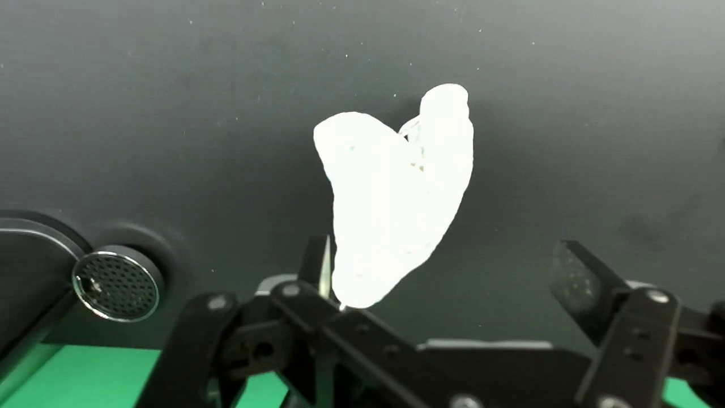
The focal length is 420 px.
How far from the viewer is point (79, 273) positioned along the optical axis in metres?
0.436

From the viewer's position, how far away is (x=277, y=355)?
116 millimetres

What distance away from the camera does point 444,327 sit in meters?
0.515

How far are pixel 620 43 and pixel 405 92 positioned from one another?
193 mm

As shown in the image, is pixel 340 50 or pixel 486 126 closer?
pixel 340 50

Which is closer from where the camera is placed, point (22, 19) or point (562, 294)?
point (562, 294)

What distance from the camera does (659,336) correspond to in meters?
0.091

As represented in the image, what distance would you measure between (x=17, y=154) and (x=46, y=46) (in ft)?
0.389

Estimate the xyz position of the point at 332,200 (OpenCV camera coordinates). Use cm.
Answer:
(-3.4, -0.6, 43.7)

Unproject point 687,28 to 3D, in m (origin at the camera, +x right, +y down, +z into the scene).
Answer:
(0.283, -0.156, 0.364)

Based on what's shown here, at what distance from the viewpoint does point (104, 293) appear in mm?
450

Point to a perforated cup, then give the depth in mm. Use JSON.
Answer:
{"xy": [118, 285], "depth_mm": 445}

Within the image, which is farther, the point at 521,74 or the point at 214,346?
the point at 521,74

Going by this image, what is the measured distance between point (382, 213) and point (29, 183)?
1.272 ft

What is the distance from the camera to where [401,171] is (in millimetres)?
269

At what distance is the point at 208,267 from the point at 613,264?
462mm

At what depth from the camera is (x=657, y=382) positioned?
76 mm

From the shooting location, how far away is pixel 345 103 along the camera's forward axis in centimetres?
39.2
